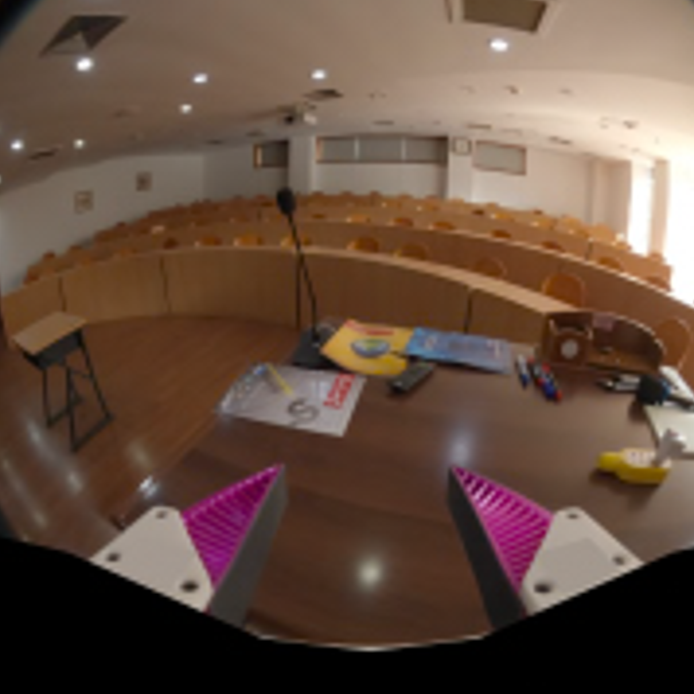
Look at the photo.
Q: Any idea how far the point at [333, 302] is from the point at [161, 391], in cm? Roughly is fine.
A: 166 cm
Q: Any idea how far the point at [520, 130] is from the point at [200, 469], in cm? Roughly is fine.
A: 606 cm
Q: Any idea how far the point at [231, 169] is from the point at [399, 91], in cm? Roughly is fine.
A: 591 cm
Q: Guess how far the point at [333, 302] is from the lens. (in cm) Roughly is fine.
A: 301 cm
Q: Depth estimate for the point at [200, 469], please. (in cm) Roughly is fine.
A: 52 cm
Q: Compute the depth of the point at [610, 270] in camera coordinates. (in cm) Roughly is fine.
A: 218 cm
